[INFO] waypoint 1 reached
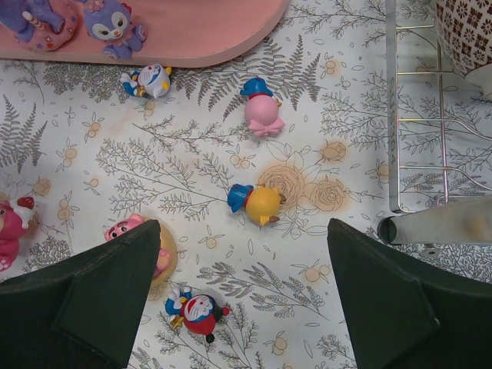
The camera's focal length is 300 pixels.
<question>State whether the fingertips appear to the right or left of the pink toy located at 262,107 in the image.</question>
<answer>left</answer>
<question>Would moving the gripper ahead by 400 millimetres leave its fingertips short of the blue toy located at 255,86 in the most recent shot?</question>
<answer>Nope.</answer>
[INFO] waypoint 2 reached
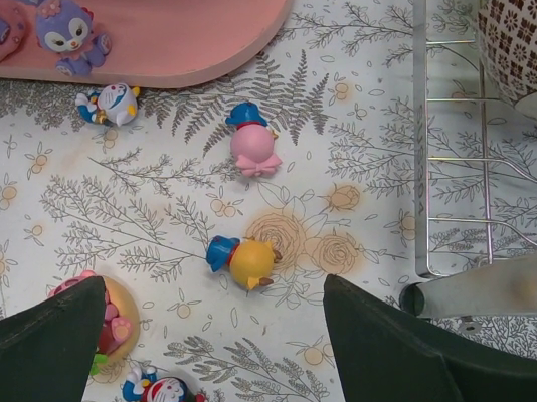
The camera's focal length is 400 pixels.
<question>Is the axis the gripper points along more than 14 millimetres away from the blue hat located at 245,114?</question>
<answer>Yep.</answer>
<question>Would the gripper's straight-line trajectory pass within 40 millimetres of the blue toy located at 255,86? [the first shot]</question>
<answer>Yep.</answer>
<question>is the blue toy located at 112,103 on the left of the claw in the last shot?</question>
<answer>Yep.</answer>
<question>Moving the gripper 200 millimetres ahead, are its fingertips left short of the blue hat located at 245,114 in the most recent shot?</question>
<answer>Nope.</answer>
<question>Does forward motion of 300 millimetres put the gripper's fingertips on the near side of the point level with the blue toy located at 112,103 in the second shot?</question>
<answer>Nope.</answer>
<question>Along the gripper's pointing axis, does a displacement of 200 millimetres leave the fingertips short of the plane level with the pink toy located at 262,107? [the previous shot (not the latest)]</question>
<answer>Nope.</answer>
